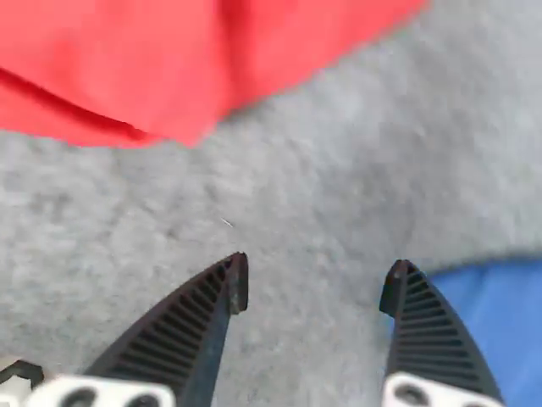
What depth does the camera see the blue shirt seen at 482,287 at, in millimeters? 238 millimeters
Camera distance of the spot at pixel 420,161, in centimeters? 23.0 centimeters
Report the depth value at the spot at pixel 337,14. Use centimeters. 20.0 centimeters
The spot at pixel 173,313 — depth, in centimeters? 9.9 centimeters
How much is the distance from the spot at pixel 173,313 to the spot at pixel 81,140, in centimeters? 13.3 centimeters
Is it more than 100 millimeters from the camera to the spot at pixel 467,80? yep
